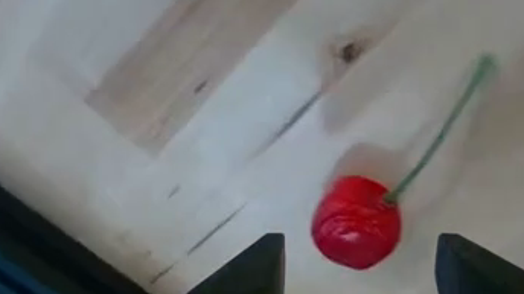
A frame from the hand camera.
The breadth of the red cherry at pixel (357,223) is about 0.022 m.
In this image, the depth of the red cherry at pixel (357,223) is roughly 0.123 m.
